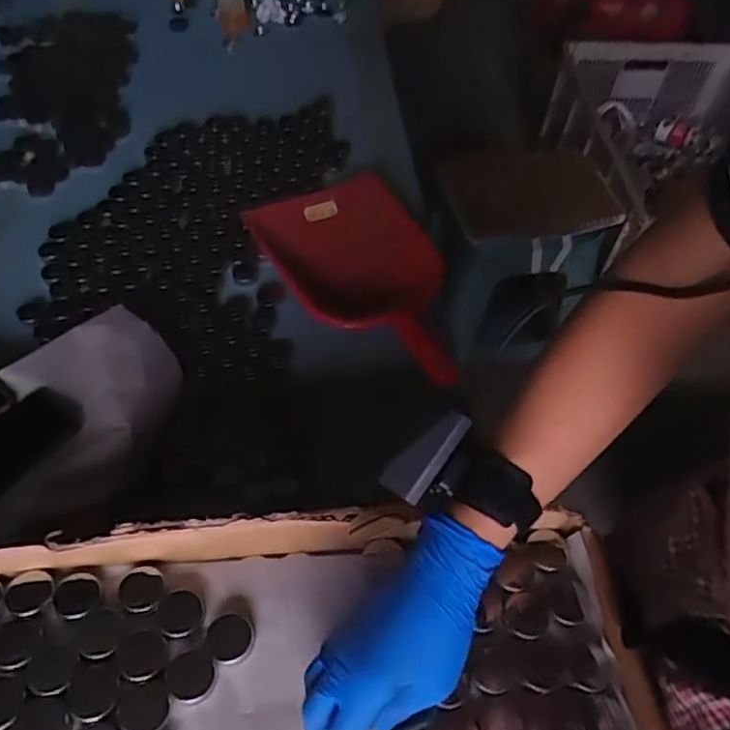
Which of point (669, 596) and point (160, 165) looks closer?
point (669, 596)

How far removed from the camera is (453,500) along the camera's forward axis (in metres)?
0.40

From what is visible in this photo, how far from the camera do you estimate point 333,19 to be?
139.5 centimetres

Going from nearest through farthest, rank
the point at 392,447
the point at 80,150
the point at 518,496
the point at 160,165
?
the point at 518,496 < the point at 392,447 < the point at 160,165 < the point at 80,150

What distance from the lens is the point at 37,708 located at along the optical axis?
43.4cm

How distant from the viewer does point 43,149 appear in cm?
110.4

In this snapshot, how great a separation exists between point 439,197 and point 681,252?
1167 millimetres

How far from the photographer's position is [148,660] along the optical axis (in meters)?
0.46

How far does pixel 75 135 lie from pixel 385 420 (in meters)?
0.83

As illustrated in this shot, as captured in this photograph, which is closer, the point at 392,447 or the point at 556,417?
the point at 556,417

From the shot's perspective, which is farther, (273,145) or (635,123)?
(635,123)

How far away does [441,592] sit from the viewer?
15.40 inches

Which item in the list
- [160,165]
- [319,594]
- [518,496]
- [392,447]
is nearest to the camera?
[518,496]

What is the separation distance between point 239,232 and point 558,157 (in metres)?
1.02

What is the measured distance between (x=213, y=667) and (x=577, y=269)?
121.1 cm

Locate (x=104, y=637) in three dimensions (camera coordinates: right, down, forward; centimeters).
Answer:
(-18.6, 19.5, 46.4)

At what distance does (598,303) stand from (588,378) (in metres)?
0.05

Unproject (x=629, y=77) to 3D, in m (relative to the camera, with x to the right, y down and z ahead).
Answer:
(0.835, -0.906, 2.016)

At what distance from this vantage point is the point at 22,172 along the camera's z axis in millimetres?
1130

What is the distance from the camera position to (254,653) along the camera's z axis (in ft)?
1.55

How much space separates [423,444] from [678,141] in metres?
2.05

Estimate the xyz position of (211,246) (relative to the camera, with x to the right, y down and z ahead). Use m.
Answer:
(-0.226, -0.175, 0.944)

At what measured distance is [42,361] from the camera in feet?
2.41
